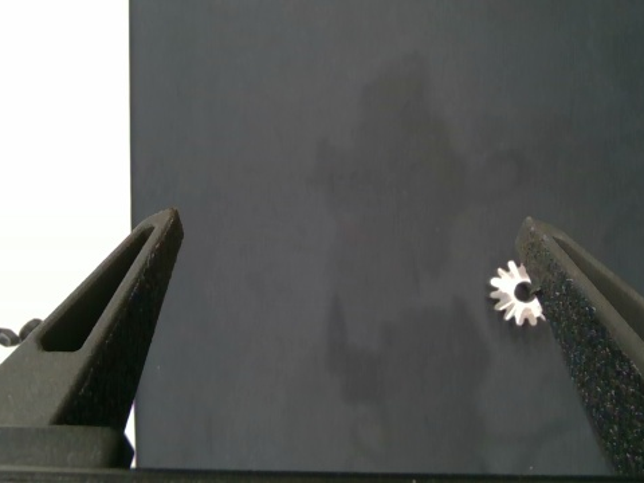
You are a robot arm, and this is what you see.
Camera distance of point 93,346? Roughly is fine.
Roughly 0.08 metres

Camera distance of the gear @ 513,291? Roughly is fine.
Roughly 0.34 metres

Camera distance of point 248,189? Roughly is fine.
Roughly 0.42 metres

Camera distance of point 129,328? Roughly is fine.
Roughly 0.09 metres

